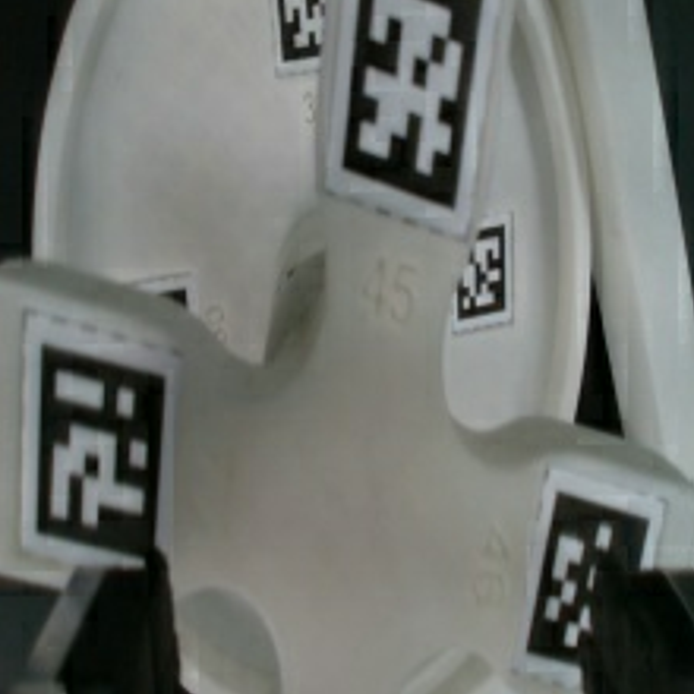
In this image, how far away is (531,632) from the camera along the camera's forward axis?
9.6 centimetres

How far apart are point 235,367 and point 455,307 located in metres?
0.129

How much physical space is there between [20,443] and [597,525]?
0.104 m

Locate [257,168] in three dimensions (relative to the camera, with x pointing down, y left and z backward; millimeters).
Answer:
(-37, 33, -185)

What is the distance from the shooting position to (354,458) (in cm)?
8.9

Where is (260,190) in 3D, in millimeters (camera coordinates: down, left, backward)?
(-33, 32, -187)

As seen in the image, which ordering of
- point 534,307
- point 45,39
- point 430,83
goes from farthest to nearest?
point 534,307 → point 45,39 → point 430,83

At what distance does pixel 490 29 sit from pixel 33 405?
8.4cm

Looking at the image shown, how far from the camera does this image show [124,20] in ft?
0.567

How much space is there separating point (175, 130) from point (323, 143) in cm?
11.7

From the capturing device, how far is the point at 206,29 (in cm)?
17.8

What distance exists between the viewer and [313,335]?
3.42 inches

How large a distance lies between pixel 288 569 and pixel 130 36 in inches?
5.28

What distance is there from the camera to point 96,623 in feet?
0.224

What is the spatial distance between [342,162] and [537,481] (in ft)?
0.160

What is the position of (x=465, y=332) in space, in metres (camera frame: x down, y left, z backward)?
(-0.003, -0.048, -0.202)

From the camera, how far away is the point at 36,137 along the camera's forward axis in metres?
0.180

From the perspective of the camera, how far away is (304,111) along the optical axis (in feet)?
0.604

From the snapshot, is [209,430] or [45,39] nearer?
[209,430]

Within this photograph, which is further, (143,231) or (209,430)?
(143,231)

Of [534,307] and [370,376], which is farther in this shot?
[534,307]

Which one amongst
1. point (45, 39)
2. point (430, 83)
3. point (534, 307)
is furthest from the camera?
point (534, 307)

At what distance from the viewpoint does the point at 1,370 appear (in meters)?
0.084
